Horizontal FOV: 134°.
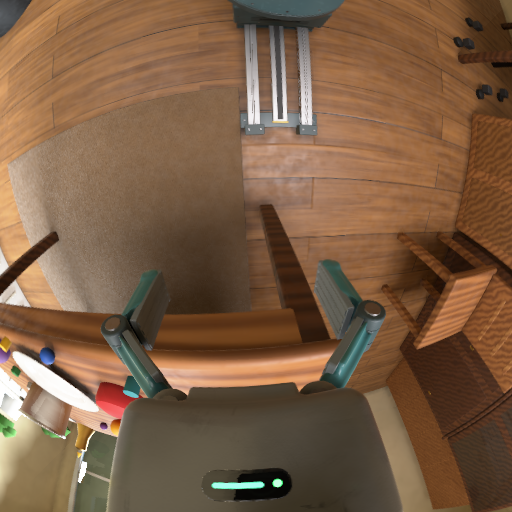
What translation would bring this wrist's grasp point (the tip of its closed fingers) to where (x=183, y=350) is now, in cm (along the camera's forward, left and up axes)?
(14.0, 9.2, -11.7)

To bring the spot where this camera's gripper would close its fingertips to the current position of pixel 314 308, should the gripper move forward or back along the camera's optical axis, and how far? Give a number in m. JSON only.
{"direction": "forward", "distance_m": 0.237}

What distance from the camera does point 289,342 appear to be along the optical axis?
312mm

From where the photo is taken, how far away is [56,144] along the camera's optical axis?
2.066 ft

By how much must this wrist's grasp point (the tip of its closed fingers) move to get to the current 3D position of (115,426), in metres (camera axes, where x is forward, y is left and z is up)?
(0.116, 0.244, -0.292)

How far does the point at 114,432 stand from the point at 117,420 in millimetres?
26

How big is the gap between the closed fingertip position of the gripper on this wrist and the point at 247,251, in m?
0.87

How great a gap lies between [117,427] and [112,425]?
0.47 inches

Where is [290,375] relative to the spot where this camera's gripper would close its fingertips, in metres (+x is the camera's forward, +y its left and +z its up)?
(0.143, -0.059, -0.155)

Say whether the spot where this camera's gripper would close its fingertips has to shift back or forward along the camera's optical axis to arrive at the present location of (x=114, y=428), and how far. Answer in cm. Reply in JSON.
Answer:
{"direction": "forward", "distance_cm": 11.3}

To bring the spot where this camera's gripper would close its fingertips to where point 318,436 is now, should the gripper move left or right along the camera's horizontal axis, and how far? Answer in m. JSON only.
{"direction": "right", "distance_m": 0.024}

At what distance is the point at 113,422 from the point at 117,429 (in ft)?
0.05

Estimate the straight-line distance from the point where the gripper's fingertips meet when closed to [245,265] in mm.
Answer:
906

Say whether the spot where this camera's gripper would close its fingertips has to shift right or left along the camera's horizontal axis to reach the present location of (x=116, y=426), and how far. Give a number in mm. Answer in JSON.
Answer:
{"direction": "left", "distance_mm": 242}

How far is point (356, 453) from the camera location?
0.03m

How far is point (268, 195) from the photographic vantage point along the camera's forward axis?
2.919ft

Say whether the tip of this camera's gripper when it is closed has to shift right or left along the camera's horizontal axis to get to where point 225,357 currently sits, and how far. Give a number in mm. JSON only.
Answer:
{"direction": "left", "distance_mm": 30}

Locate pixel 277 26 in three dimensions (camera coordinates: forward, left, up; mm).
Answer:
(496, -81, 868)

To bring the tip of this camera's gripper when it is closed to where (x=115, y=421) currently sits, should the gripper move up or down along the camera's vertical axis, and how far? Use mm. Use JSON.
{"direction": "down", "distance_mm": 289}

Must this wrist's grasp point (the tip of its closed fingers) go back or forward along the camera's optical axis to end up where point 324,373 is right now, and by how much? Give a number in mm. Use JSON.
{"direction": "back", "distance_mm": 61}
